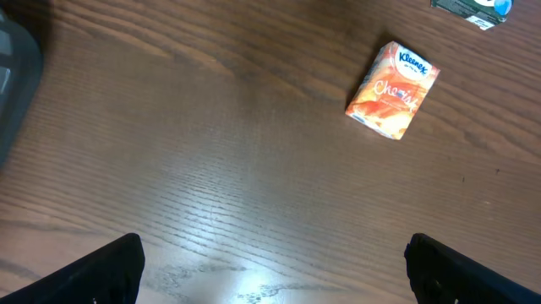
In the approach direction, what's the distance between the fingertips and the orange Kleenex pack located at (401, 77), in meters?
0.174 meters.
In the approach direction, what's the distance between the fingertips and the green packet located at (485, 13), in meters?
0.208 meters.
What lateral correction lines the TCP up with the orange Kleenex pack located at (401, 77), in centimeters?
Right by 11.4 centimeters.
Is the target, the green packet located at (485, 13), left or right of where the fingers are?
Right.
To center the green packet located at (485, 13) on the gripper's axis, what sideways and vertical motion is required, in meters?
Right by 0.195 meters, then up by 0.078 meters.
